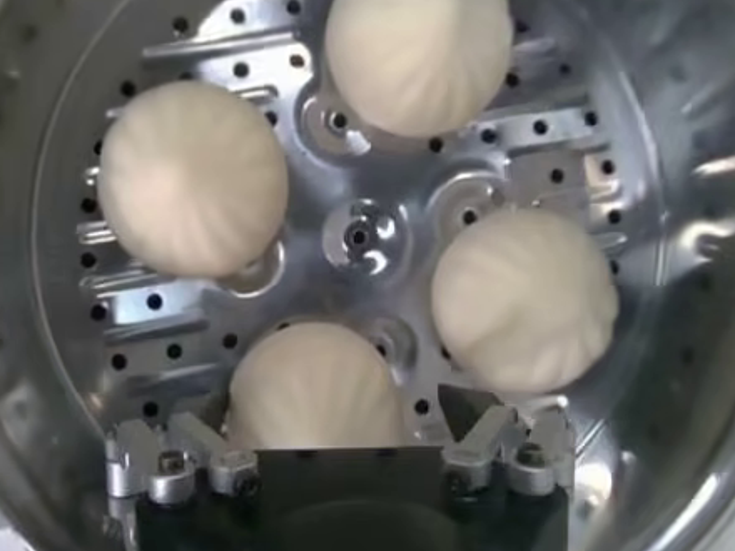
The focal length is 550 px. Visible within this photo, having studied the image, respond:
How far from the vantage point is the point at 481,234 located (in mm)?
233

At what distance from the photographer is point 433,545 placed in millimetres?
118

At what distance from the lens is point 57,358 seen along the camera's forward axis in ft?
0.719

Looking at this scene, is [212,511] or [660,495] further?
[660,495]

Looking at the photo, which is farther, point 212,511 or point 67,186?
point 67,186

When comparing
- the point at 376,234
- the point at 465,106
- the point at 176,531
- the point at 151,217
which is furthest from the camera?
the point at 376,234

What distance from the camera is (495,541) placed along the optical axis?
0.421 feet

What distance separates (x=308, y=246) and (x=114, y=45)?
117 millimetres

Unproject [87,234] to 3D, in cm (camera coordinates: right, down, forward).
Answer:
(-12.2, -1.8, 22.9)

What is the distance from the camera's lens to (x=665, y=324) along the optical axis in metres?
0.249

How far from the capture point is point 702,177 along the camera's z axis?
0.768ft

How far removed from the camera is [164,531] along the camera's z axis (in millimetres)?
125

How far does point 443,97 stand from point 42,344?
18.8cm

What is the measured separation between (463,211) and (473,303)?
49mm

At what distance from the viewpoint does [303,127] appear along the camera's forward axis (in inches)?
9.47

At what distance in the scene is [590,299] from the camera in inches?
8.73

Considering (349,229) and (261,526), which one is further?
(349,229)

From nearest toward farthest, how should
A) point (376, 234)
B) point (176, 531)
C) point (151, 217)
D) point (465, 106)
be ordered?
point (176, 531) → point (151, 217) → point (465, 106) → point (376, 234)

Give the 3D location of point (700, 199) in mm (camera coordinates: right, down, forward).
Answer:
(136, -31, 236)

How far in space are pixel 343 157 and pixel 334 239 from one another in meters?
0.036

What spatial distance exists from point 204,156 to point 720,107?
19.4 centimetres

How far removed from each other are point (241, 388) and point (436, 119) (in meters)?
0.143

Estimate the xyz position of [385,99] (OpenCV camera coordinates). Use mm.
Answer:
(6, -69, 217)
